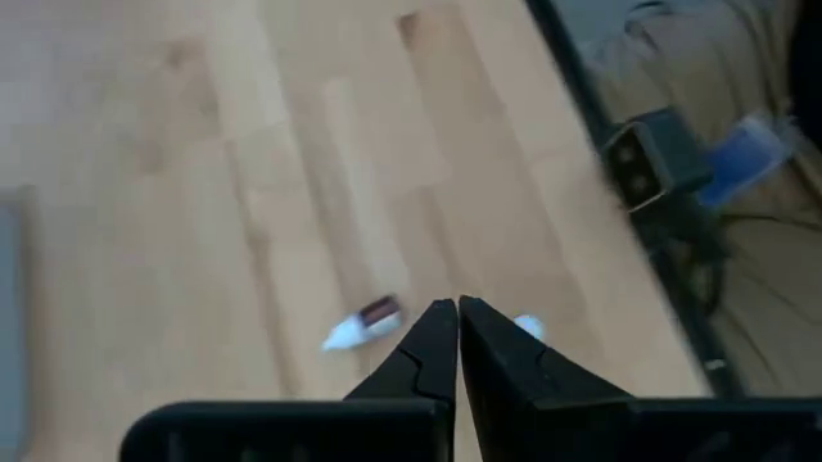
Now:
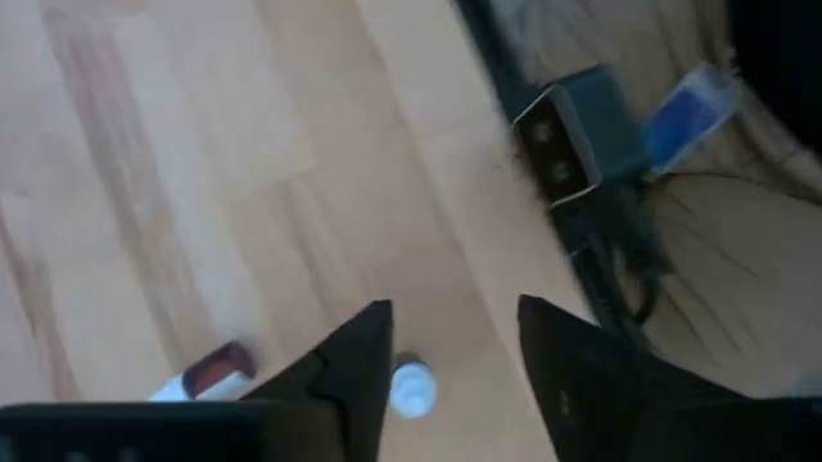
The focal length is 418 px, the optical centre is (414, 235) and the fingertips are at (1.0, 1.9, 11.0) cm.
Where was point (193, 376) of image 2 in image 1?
[365, 314]
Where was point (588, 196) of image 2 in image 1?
[662, 201]
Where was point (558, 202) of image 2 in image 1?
[637, 207]
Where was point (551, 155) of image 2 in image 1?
[632, 171]
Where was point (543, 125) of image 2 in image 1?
[627, 149]
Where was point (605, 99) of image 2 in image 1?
[676, 130]
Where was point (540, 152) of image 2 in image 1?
[623, 169]
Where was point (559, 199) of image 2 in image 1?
[638, 205]
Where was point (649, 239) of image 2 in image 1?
[713, 232]
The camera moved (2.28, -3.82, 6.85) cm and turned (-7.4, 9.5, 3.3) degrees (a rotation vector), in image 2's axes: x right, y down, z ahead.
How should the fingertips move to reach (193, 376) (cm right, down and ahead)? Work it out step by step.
In image 1: (365, 314)
Lens distortion: small
With the camera's turn undone = (365, 314) rotated by (7.4, -9.5, -3.3) degrees = (297, 265)
Parallax in y = 265 − 376 = -111 px
Pixels from centre = 265 − 235 = 30 px
Depth = (focal length × move down − pixels from centre × move ahead) ÷ parallax = (418 × (-3.82) − 30 × 6.85) ÷ (-111) = (-1596.76 − 205.5) ÷ (-111) = -1802.26 ÷ (-111) = 16.2 cm
Right of the camera = (x − centre x) × depth ÷ focal length = (193 − 414) × 16.2 ÷ 418 = -8.6 cm
Down from the camera = (y − centre y) × depth ÷ focal length = (376 − 235) × 16.2 ÷ 418 = 5.5 cm
From the fingertips = (right, down, depth) − fingertips = (-8.6, 5.5, 16.2) − (1.0, 1.9, 11.0) = (-9.6, 3.6, 5.2) cm
Would closing now pinch that exact spot? no
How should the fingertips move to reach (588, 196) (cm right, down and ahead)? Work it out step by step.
In image 1: (662, 201)
Lens distortion: small
With the camera's turn undone = (662, 201) rotated by (7.4, -9.5, -3.3) degrees = (576, 139)
Parallax in y = 139 − 196 = -57 px
Pixels from centre = 139 − 235 = -96 px
Depth = (focal length × move down − pixels from centre × move ahead) ÷ parallax = (418 × (-3.82) − (-96) × 6.85) ÷ (-57) = (-1596.76 − (-657.6)) ÷ (-57) = -939.16 ÷ (-57) = 16.5 cm
Right of the camera = (x − centre x) × depth ÷ focal length = (588 − 414) × 16.5 ÷ 418 = 6.9 cm
Down from the camera = (y − centre y) × depth ÷ focal length = (196 − 235) × 16.5 ÷ 418 = -1.5 cm
From the fingertips = (right, down, depth) − fingertips = (6.9, -1.5, 16.5) − (1.0, 1.9, 11.0) = (5.9, -3.4, 5.5) cm
Would closing now pinch that exact spot? no
